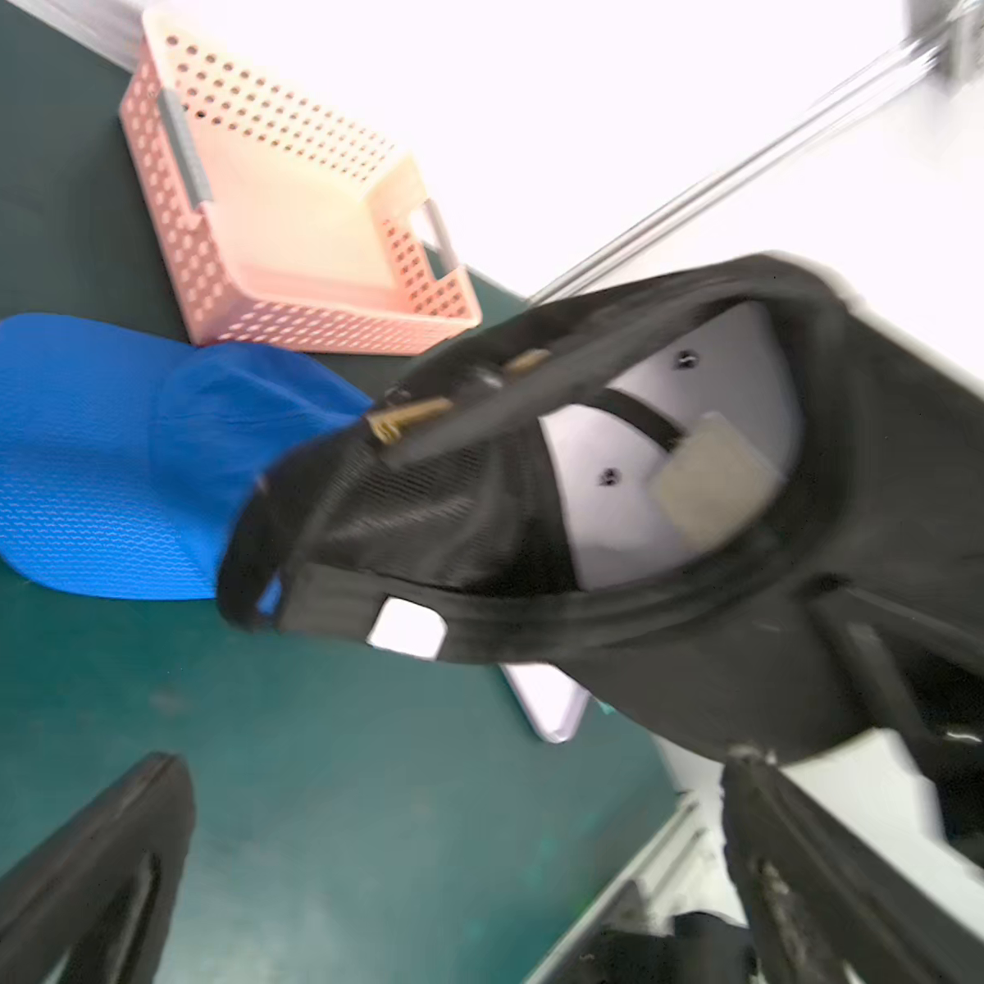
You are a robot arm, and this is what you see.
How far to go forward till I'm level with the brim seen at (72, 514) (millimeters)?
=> 183mm more.
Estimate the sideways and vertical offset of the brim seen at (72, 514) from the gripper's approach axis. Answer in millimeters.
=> Aligning the claw with the brim seen at (72, 514) in the gripper's frame takes 196mm to the left and 57mm down.
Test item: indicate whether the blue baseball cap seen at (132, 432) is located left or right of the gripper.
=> I'm going with left.
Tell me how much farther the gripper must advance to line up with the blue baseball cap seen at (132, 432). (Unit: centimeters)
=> 22.8cm along the approach axis.
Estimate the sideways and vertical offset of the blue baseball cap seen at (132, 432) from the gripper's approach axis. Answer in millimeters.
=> It's 182mm to the left and 33mm down in the gripper's frame.
